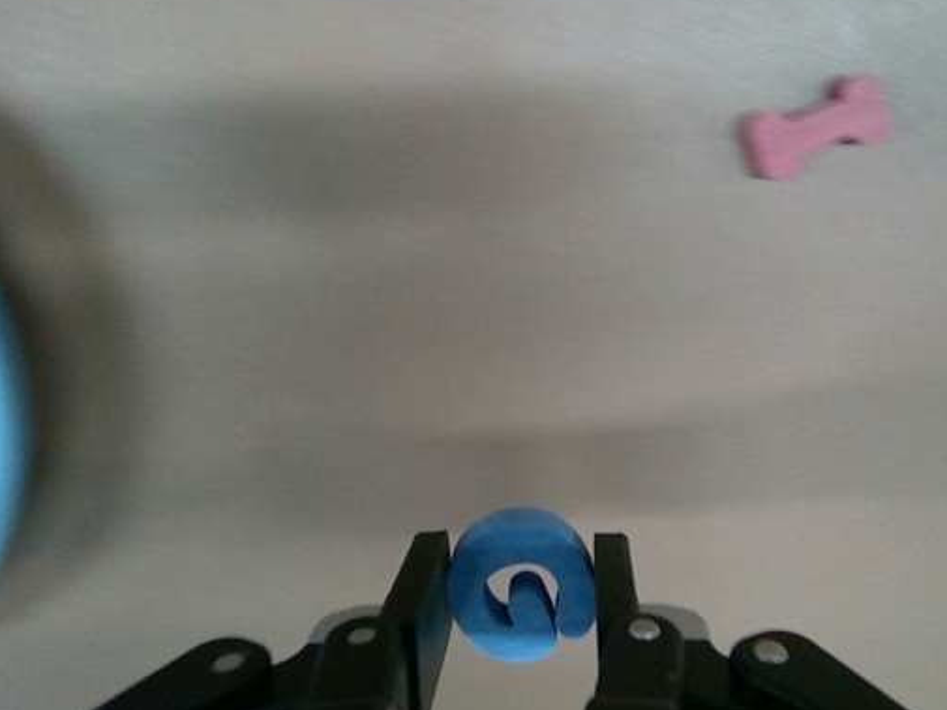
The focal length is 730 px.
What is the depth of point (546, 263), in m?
0.188
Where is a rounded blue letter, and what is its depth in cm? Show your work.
Location: (514, 583)
Opposite edges: (482, 518), (557, 643)
Size in pixels = sqrt((557 - 482)^2 + (643 - 518)^2) = 146 px
Real size ≈ 3.0 cm
Distance = focal length * real size / size in pixels = 730 * 3.0 / 146 = 15.0 cm
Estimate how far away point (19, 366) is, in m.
0.193
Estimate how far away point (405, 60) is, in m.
0.174
